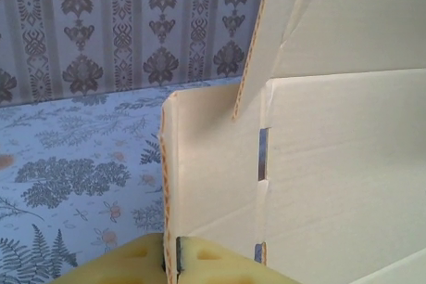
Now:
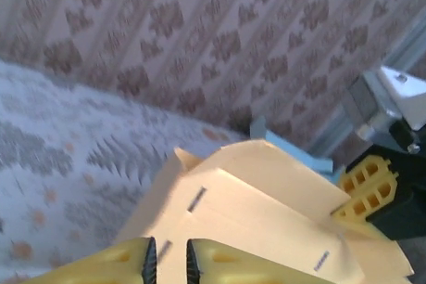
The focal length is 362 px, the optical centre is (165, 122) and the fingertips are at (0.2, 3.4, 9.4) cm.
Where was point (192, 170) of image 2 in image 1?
[231, 113]
